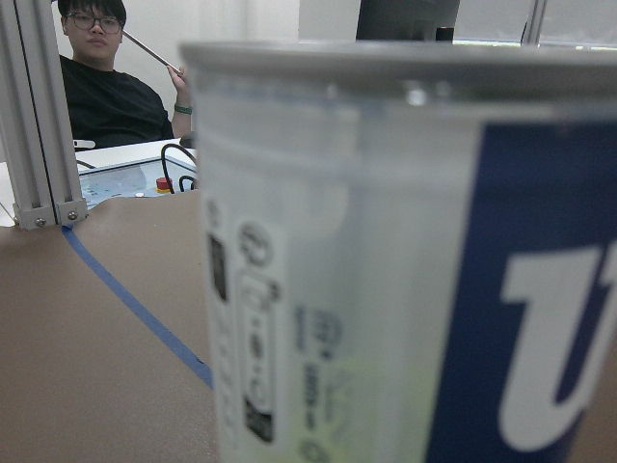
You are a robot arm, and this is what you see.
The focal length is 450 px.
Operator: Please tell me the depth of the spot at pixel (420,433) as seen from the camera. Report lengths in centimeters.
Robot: 10 cm
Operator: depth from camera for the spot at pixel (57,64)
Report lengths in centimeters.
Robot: 44 cm
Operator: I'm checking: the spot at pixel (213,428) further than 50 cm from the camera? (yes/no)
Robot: no
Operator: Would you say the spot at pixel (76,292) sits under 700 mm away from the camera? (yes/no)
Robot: yes
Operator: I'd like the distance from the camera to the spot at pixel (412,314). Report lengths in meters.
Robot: 0.09 m
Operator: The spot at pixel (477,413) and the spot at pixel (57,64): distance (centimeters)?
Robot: 50 cm
